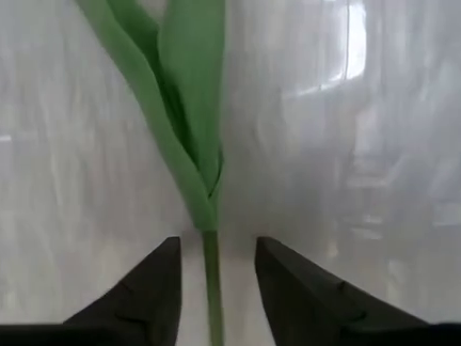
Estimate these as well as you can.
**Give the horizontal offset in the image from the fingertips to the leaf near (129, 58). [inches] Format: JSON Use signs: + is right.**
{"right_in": -1.0}

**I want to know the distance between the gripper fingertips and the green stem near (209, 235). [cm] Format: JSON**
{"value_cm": 0.6}

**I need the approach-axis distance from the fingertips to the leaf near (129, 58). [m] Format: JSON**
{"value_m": 0.007}

